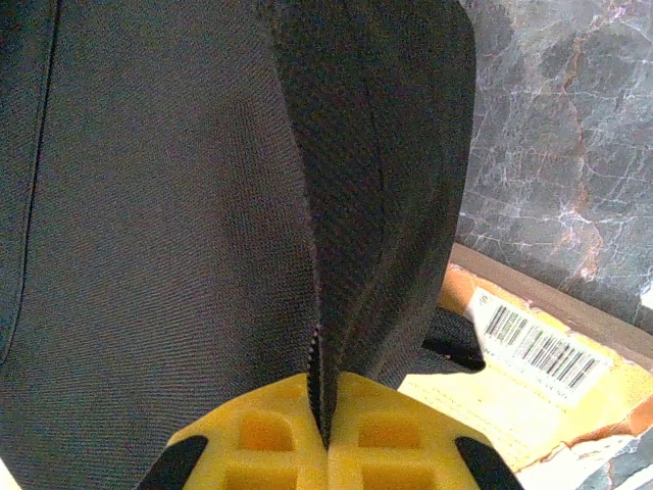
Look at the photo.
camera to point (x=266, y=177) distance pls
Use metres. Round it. 0.13
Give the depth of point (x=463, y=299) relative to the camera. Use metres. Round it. 0.18
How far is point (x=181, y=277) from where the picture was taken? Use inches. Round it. 6
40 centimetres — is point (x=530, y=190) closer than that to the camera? yes
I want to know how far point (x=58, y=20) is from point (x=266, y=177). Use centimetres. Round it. 14
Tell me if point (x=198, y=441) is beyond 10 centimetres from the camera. no
